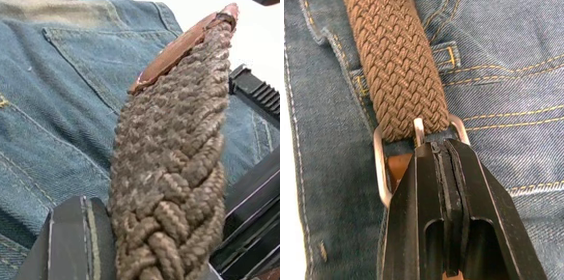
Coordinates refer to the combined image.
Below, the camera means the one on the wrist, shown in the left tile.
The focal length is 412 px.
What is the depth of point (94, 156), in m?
0.245
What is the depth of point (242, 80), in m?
0.196
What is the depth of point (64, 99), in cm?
28.7
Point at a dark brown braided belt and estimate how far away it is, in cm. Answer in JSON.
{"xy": [166, 213], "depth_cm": 6.1}
